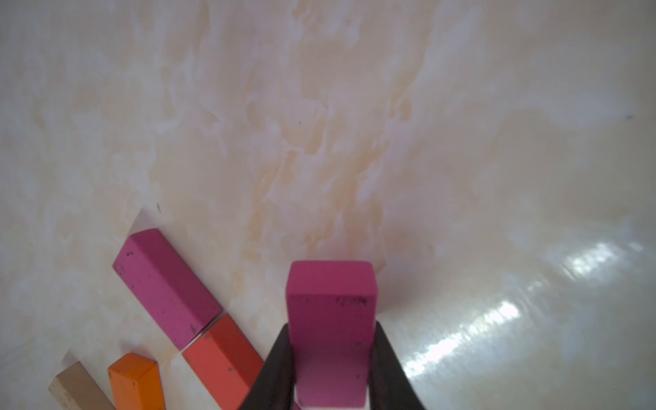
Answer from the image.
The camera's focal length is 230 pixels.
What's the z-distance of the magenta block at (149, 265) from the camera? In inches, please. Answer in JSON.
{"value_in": 5}
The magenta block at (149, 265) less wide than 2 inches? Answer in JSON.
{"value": true}
